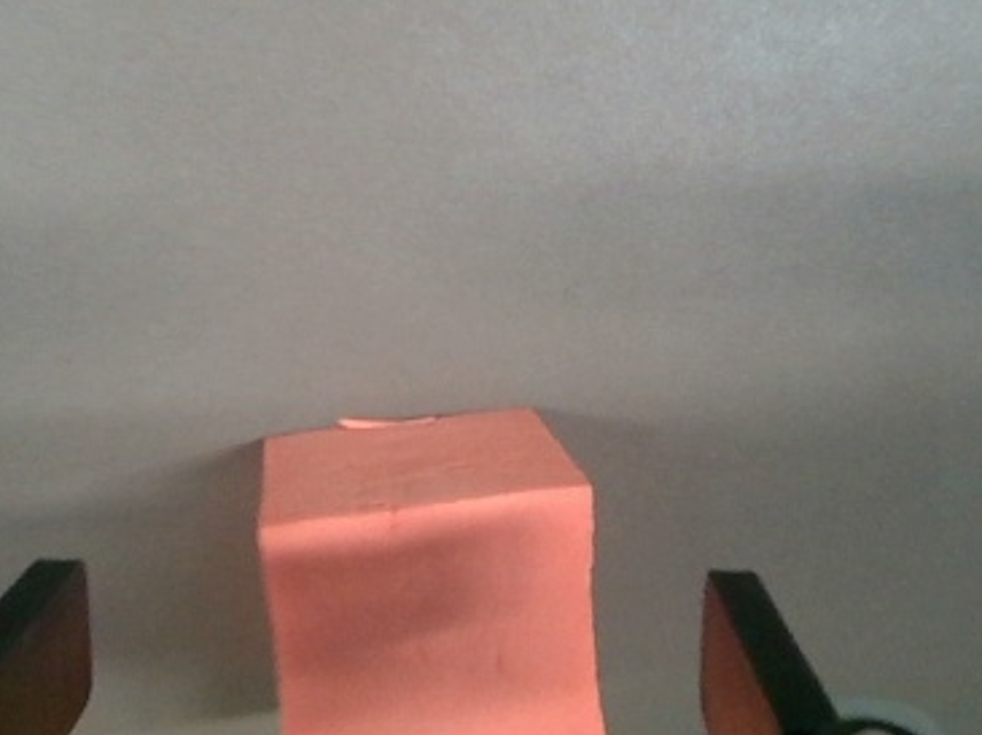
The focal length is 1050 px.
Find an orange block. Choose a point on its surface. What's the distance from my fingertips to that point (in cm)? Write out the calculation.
Where the fingertips would meet: at (397, 629), depth ~ 16.4 cm
Orange block: at (434, 612), depth ~ 18.5 cm
Forward = object depth - fingertip depth = 18.5 - 16.4 = 2.1 cm
Right of the fingertips ~ 0.5 cm
Down from the fingertips ~ 0.5 cm
Distance = sqrt(forward**2 + right**2 + down**2) = sqrt(2.1**2 + 0.5**2 + 0.5**2) = 2.2 cm
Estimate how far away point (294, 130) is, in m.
0.231
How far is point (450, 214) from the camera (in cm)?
23.8
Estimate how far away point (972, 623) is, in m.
0.266
